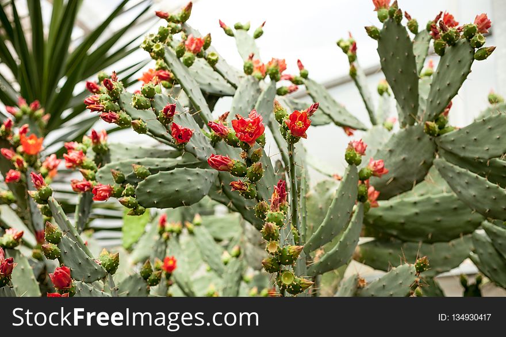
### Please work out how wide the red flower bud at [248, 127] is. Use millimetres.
Approx. 48 mm

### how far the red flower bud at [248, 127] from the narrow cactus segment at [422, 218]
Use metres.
Approx. 0.649 m

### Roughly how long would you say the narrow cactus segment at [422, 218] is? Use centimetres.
Approx. 26.0 cm

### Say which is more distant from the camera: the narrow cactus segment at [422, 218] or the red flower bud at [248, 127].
The narrow cactus segment

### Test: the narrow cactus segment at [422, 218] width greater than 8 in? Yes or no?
No

